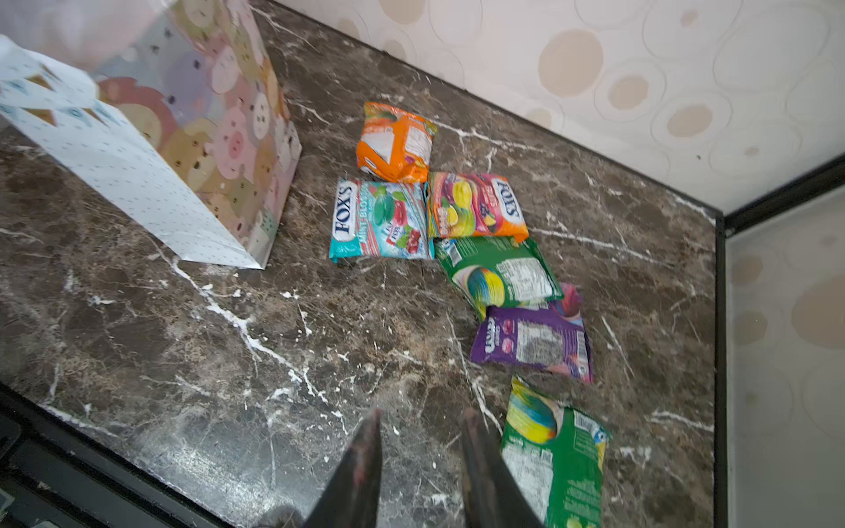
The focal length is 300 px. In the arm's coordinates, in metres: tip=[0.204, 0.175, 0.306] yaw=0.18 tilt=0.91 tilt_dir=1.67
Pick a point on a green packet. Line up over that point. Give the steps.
Green packet: at (552, 438)
Spot straight below the gripper: (395, 415)
Offset right in the image ≈ 0.183 m
Offset up in the image ≈ -0.025 m
Image right, in the arm's axes = (cos(yaw), sin(yaw)) = (cos(0.18), sin(0.18)) = (0.984, 0.179)
Image up, in the arm's axes = (-sin(yaw), cos(yaw)) = (-0.179, 0.984)
Move = offset right · image right + offset up · image up = 0.183 · (0.984, 0.179) + (-0.025) · (-0.179, 0.984) = (0.185, 0.008) m
Target = tip + move = (0.204, 0.175) + (0.185, 0.008) = (0.389, 0.183) m
Distance to move = √(0.185² + 0.008²) = 0.185 m
Lined up before the move (within 0.02 m)? 0.185 ≥ 0.02, so no
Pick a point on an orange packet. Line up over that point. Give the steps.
Orange packet: at (394, 145)
Spot straight below the gripper: (395, 415)
Offset right in the image ≈ -0.012 m
Offset up in the image ≈ 0.356 m
Image right, in the arm's axes = (cos(yaw), sin(yaw)) = (cos(0.18), sin(0.18)) = (0.984, 0.179)
Image up, in the arm's axes = (-sin(yaw), cos(yaw)) = (-0.179, 0.984)
Move = offset right · image right + offset up · image up = -0.012 · (0.984, 0.179) + 0.356 · (-0.179, 0.984) = (-0.076, 0.348) m
Target = tip + move = (0.204, 0.175) + (-0.076, 0.348) = (0.128, 0.523) m
Distance to move = √((-0.076)² + 0.348²) = 0.356 m
Lined up before the move (within 0.02 m)? 0.356 ≥ 0.02, so no
